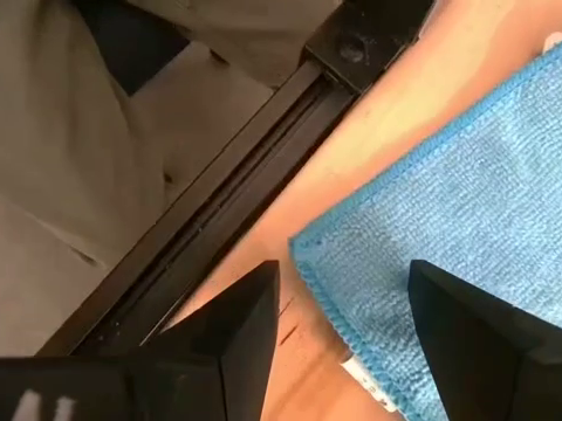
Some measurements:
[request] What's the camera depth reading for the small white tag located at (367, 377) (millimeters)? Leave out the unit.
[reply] 105
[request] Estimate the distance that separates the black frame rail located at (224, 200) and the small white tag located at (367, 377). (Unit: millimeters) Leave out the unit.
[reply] 64
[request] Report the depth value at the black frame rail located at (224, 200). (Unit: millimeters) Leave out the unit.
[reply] 111
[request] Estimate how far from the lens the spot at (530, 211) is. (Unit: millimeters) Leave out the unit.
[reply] 115
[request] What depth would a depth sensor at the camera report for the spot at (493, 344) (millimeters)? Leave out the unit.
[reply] 63
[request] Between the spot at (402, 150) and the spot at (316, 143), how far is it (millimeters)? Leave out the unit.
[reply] 27
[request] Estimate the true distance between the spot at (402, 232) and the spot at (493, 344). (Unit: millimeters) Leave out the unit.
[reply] 52
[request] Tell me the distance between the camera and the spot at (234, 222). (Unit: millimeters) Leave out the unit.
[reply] 110
